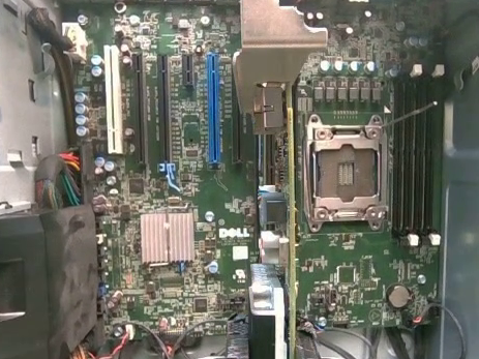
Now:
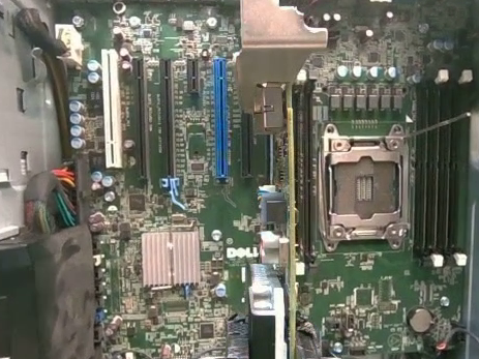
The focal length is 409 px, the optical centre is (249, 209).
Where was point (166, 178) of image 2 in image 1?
[163, 163]
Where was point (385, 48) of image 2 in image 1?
[364, 44]
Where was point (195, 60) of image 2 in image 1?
[189, 55]
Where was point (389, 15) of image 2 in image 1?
[367, 14]
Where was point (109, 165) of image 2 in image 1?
[110, 151]
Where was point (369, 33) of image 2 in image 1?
[349, 30]
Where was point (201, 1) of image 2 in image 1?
[195, 1]
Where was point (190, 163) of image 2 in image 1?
[185, 150]
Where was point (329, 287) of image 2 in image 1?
[314, 265]
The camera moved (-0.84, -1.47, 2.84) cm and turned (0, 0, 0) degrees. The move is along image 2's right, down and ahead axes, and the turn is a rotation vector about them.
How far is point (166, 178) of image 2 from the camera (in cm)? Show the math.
Match in image 1: (163, 163)
Lens distortion: small
Without the rotation = (163, 163) rotated by (0, 0, 0) degrees = (163, 163)
Parallax in y = 163 - 178 = -15 px
Pixels from centre = 163 - 209 = -46 px
Depth = (focal length · move down - pixels from centre · move ahead) / parallax = (409 · (-1.47) - (-46) · 2.84) / (-15) = (-601.23 - (-130.64)) / (-15) = -470.59 / (-15) = 31.4 cm
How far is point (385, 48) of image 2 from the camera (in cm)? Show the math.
Match in image 1: (364, 44)
Lens distortion: small
Without the rotation = (364, 44) rotated by (0, 0, 0) degrees = (364, 44)
Parallax in x = 364 - 385 = -21 px
Pixels from centre = 364 - 249 = 115 px
Depth = (focal length · move right - pixels from centre · move ahead) / parallax = (409 · (-0.84) - 115 · 2.84) / (-21) = (-343.56 - 326.6) / (-21) = -670.16 / (-21) = 31.9 cm
